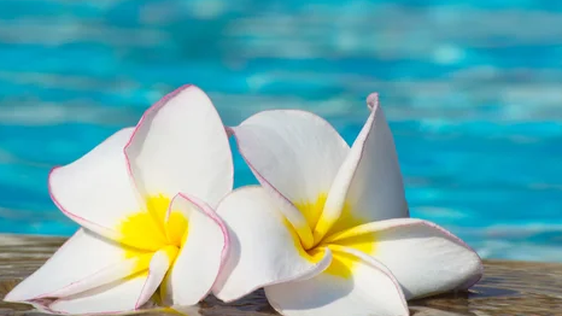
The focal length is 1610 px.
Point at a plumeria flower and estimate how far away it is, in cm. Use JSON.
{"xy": [333, 224], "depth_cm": 45.8}
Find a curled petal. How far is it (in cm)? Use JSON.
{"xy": [341, 293], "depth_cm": 44.0}
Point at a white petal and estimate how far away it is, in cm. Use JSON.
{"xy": [419, 255], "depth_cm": 45.5}
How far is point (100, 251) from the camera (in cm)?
46.9
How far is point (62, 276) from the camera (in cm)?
46.5
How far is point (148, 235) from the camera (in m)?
0.461
